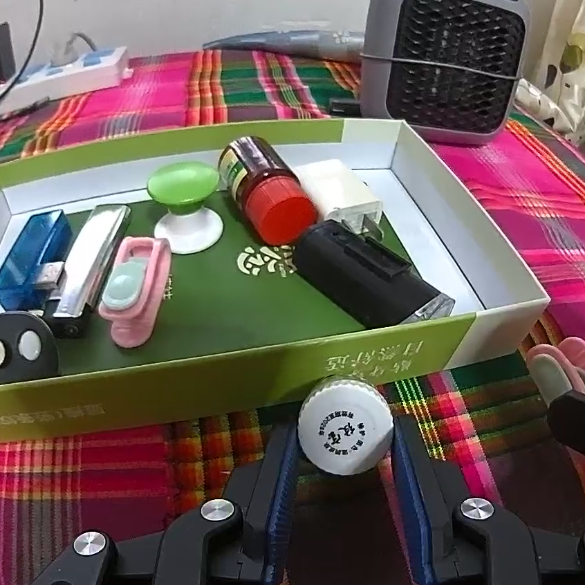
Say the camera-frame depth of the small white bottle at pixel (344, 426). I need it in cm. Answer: 11.3 centimetres from the camera.
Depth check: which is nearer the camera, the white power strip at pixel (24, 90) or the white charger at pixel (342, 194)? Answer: The white charger is nearer.
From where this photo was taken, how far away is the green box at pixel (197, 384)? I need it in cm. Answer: Estimated at 11.9 centimetres.
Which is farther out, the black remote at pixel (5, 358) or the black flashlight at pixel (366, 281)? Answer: My answer is the black flashlight.
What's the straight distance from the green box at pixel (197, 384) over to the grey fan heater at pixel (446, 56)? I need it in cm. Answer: Estimated: 25.3 centimetres.
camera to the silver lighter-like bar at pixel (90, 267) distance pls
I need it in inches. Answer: I'd say 6.2 inches.
